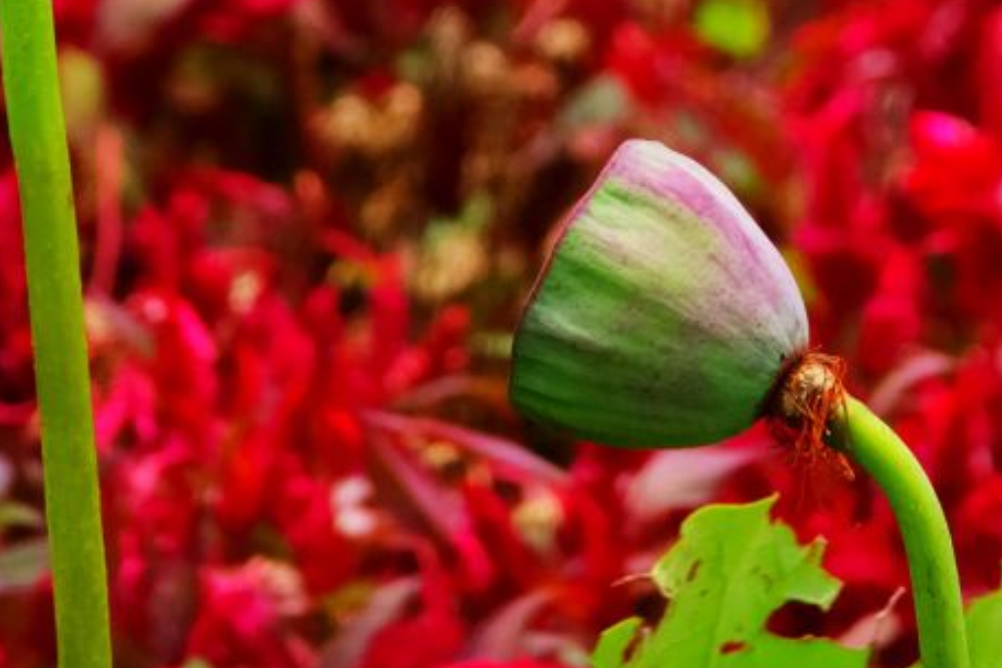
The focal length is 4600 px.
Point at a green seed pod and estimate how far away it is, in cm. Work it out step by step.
Position in the image: (658, 310)
Edge pixels: (603, 442), (710, 174)
Size in the image = sqrt((710 - 603)**2 + (442 - 174)**2) = 289 px
True size ~ 5.2 cm
Depth = focal length * true size / size in the image = 4600 * 5.2 / 289 = 82.8 cm
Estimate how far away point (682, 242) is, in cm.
81.9
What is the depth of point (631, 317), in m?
0.814
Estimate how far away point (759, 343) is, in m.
0.826
